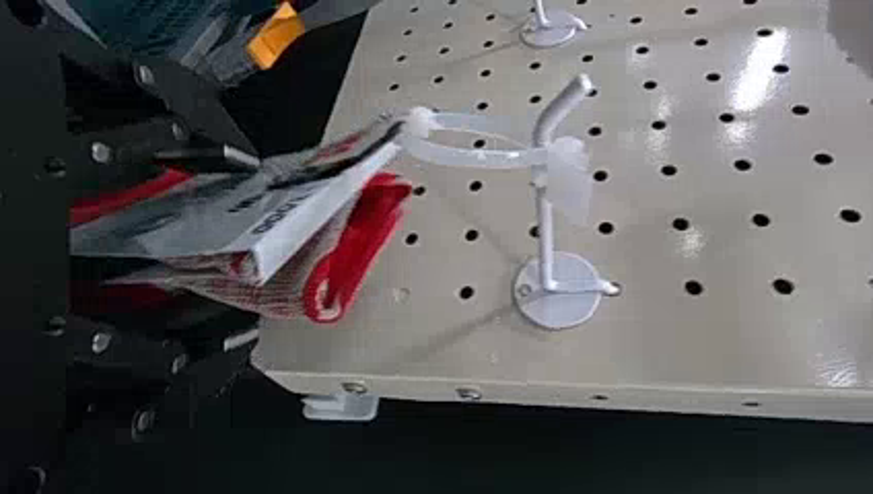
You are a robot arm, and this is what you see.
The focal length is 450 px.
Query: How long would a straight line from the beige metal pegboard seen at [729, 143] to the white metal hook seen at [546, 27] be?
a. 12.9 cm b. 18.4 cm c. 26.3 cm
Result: a
